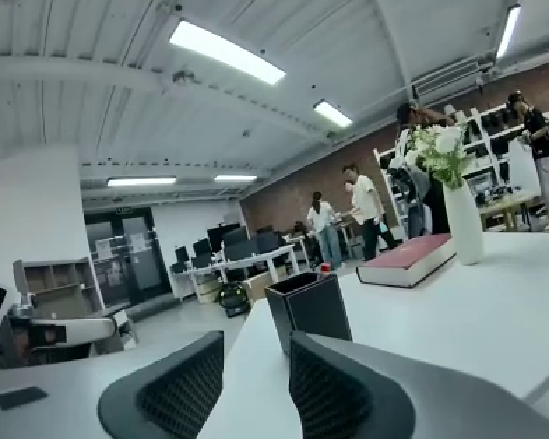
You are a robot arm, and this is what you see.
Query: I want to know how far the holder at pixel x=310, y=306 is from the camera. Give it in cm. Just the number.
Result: 27.0
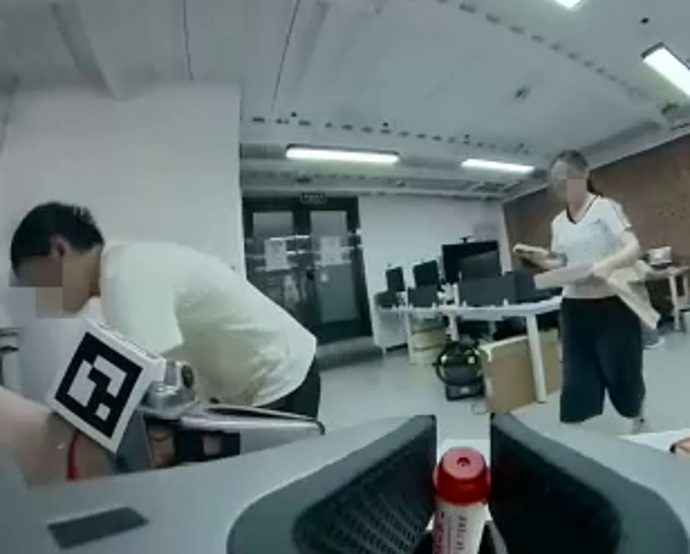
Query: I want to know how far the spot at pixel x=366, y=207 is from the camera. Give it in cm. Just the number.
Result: 497.3
